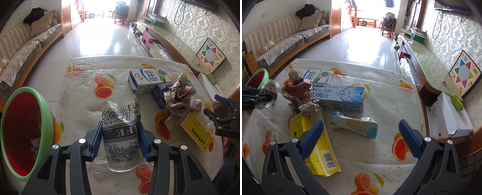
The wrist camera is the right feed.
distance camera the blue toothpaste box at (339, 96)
The camera is 18.3 centimetres from the blue toothpaste box at (339, 96).
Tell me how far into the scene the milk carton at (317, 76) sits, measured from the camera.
Estimated at 21.9 centimetres.
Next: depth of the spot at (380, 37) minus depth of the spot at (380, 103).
Around 196.2 centimetres deeper.
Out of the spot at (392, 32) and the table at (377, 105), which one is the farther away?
The spot at (392, 32) is farther.
